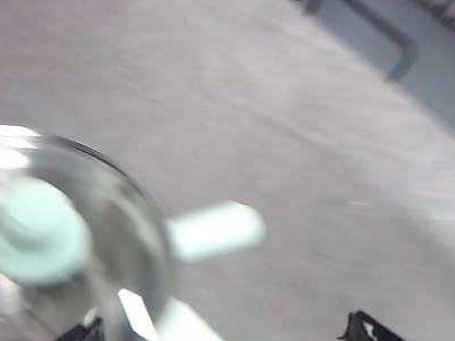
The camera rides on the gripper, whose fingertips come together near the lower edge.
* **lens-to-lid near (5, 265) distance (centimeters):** 24
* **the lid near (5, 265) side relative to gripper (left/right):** left
